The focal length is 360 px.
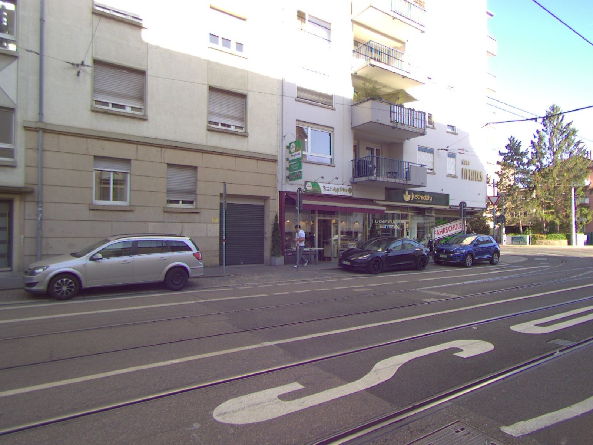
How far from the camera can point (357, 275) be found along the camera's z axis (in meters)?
13.2

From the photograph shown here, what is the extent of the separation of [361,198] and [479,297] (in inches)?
464

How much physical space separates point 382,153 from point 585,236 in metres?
51.1

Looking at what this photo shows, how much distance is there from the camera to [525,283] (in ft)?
35.1

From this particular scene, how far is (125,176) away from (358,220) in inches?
483

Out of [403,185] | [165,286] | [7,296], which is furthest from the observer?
[403,185]

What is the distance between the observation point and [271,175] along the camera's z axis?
16.5 metres

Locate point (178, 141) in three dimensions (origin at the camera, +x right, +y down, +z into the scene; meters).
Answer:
(-4.55, -3.01, 14.08)

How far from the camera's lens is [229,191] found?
50.4 feet

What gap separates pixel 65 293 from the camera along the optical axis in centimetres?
871

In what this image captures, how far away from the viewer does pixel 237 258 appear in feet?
52.4

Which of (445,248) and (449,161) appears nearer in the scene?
(445,248)

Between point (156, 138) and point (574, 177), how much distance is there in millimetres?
59516

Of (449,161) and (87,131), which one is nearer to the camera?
(87,131)

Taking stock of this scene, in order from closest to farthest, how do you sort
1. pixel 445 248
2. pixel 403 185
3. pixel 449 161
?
pixel 445 248, pixel 403 185, pixel 449 161

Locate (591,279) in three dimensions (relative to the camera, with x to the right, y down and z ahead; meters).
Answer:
(9.12, 1.69, 11.37)

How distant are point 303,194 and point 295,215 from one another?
1.33 m

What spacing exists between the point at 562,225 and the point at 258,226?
65.0 metres

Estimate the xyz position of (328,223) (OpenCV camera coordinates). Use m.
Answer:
(1.68, 0.02, 19.01)

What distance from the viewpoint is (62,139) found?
12.0m

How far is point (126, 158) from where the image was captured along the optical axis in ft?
43.6

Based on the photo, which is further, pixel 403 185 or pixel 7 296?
pixel 403 185

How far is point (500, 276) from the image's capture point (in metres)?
12.1
